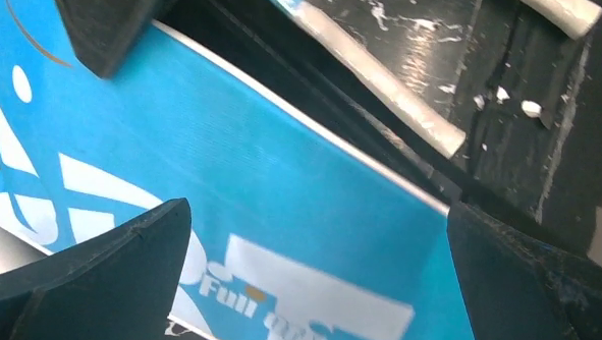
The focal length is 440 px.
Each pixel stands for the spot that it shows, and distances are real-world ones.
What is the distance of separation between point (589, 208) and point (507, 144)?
9.2 cm

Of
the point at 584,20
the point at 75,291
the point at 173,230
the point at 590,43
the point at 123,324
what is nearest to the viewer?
the point at 75,291

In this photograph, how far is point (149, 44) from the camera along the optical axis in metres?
0.157

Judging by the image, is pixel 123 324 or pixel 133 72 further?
pixel 133 72

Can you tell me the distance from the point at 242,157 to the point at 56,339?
95mm

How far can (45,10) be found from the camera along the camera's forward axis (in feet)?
0.553

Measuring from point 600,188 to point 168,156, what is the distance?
36.7cm

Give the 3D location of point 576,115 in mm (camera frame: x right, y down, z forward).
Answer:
(235, -46, 363)

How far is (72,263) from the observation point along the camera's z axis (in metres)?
0.094

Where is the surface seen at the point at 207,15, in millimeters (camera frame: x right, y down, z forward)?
(-74, -123, 353)

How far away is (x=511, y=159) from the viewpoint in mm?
368

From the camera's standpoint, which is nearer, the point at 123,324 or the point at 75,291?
the point at 75,291

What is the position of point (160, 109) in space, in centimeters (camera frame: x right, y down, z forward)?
(-5.3, -2.3, 16.9)

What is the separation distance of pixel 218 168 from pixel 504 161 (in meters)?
0.285

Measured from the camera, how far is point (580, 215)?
1.213ft

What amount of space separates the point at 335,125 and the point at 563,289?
290 millimetres

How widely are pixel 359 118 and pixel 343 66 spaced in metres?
0.044

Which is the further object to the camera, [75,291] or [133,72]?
[133,72]

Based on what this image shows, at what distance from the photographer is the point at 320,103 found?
0.359 meters

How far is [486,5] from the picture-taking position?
35.5cm

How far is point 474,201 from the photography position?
37.1cm

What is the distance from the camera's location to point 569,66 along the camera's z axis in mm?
360

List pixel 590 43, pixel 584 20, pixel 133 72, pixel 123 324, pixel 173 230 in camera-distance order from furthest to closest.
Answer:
1. pixel 590 43
2. pixel 584 20
3. pixel 133 72
4. pixel 173 230
5. pixel 123 324
